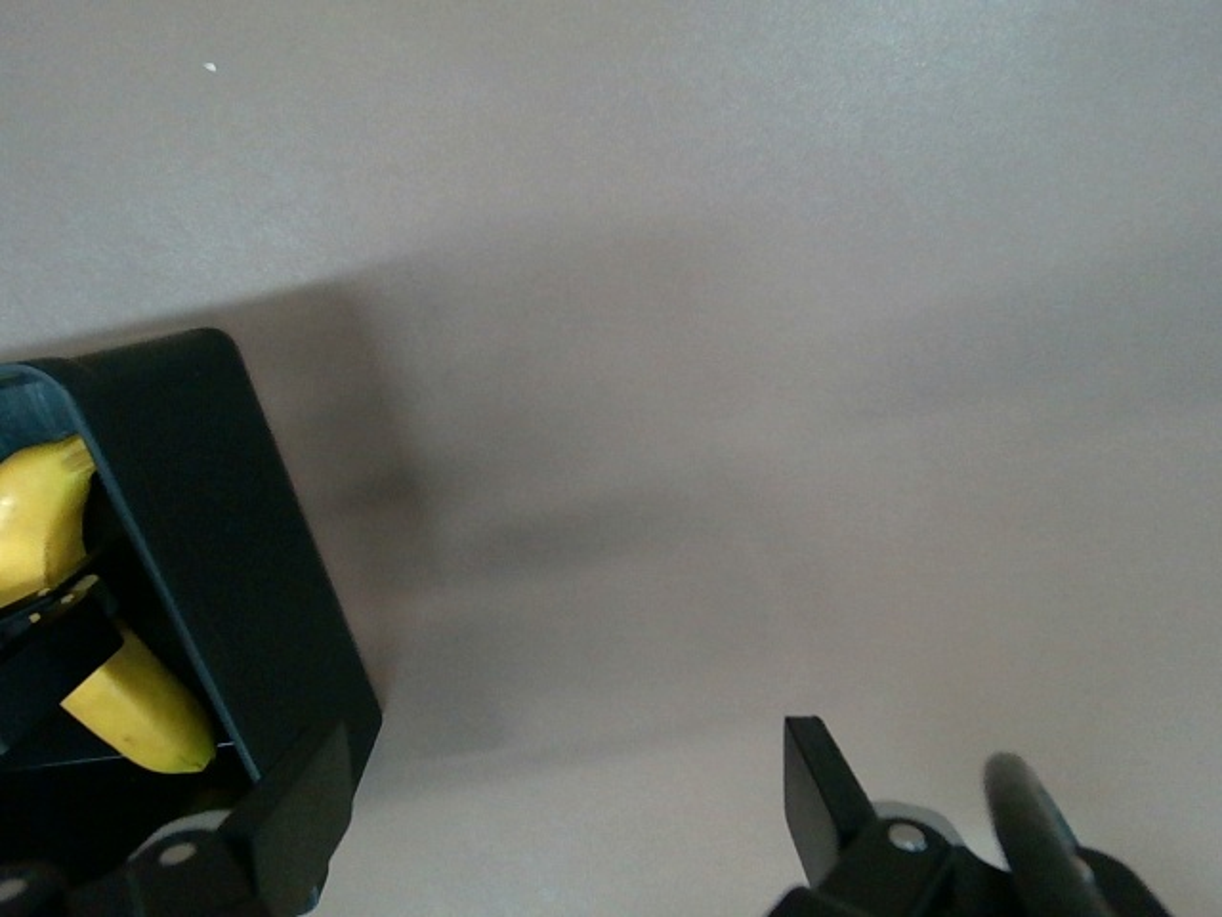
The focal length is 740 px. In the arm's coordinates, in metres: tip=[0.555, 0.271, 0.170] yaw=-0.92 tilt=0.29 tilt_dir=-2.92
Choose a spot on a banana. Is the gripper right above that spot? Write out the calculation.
Banana: at (134, 705)
Where the gripper would land: (635, 449)
Error right in the picture ~ -0.215 m
Error up in the picture ~ -0.100 m
Picture right, in the arm's axes = (cos(yaw), sin(yaw)) = (cos(-0.92), sin(-0.92)) = (0.606, -0.796)
Picture up, in the arm's axes = (-sin(yaw), cos(yaw)) = (0.796, 0.606)
Move = error right * picture right + error up * picture up = -0.215 * (0.606, -0.796) + (-0.100) * (0.796, 0.606) = (-0.210, 0.111) m
Target = tip + move = (0.555, 0.271) + (-0.210, 0.111) = (0.345, 0.382) m
Distance to move = sqrt((-0.210)**2 + 0.111**2) = 0.238 m
Lined up (within 0.02 m)? 0.238 >= 0.02, so no
